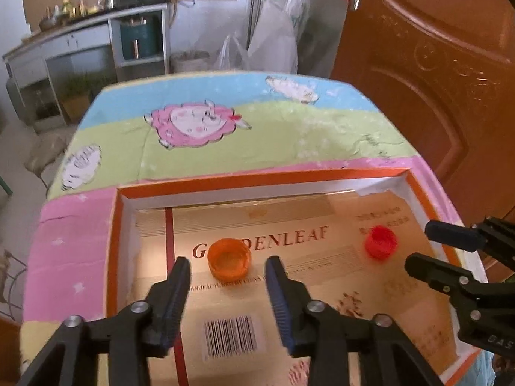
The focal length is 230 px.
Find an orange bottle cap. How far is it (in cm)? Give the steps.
Position in the image: (228, 258)
Opposite edges: (229, 238), (229, 283)
Size in the image = 283 − 238 = 45 px
Real size ≈ 3.2 cm
Distance from the camera = focal length × real size / size in the image = 230 × 3.2 / 45 = 16.4 cm
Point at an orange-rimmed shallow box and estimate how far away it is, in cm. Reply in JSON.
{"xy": [255, 178], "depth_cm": 18.2}
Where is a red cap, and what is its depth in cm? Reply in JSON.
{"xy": [379, 241], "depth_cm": 17.0}
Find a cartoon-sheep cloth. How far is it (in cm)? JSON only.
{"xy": [232, 120], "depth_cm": 28.5}
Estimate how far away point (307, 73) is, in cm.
122.2
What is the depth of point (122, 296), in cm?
13.6
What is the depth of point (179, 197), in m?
0.184
